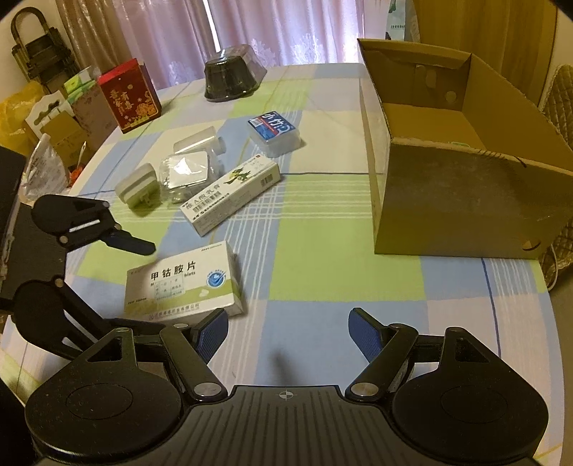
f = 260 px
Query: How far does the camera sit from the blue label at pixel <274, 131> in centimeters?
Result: 35.3 cm
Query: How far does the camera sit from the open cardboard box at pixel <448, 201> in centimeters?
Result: 17.9 cm
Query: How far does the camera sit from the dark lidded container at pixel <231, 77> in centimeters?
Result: 47.9 cm
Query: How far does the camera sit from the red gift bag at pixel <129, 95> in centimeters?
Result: 45.6 cm
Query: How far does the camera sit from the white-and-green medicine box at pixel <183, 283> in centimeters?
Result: 23.8 cm
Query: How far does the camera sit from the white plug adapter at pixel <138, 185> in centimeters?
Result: 31.7 cm
